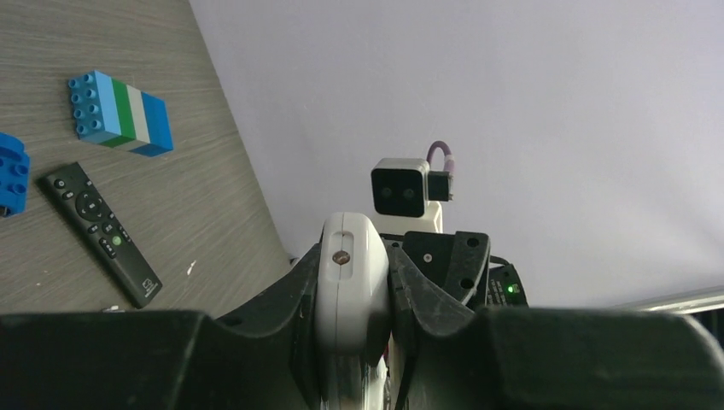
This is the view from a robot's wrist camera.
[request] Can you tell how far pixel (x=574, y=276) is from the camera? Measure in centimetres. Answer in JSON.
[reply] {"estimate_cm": 77.6}
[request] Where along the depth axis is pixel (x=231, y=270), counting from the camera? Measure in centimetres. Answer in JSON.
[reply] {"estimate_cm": 56.6}
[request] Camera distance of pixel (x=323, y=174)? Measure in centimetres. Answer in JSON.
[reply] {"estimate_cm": 74.6}
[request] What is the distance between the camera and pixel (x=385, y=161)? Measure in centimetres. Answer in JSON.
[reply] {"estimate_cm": 29.6}
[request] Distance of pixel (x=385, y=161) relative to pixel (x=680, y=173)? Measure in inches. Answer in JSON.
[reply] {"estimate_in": 27.9}
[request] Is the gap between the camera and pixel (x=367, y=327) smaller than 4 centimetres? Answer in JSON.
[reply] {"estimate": false}
